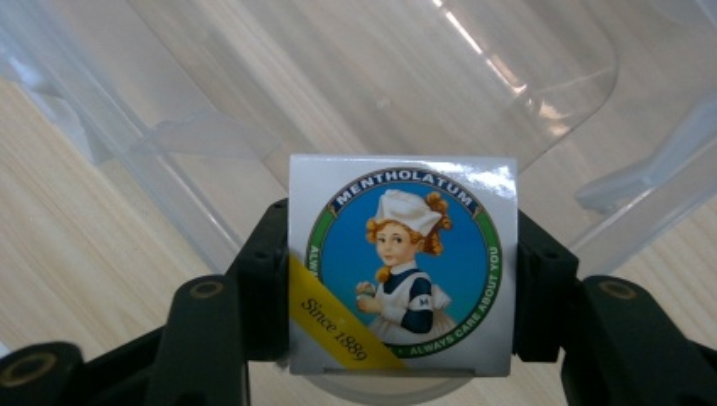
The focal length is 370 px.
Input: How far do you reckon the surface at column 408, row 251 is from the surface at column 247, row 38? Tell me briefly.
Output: Looks like 6.8 in.
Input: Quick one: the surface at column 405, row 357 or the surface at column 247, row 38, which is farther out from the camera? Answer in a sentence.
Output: The surface at column 247, row 38 is the more distant one.
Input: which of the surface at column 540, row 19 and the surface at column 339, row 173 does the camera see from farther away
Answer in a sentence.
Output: My answer is the surface at column 540, row 19.
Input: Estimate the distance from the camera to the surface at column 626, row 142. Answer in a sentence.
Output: Its depth is about 7.2 in.
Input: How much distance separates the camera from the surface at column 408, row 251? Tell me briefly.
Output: About 3.0 in.
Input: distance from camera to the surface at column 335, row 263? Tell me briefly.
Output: 3.1 in from the camera.
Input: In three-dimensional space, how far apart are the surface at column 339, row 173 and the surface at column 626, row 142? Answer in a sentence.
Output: The distance is about 6.9 in.
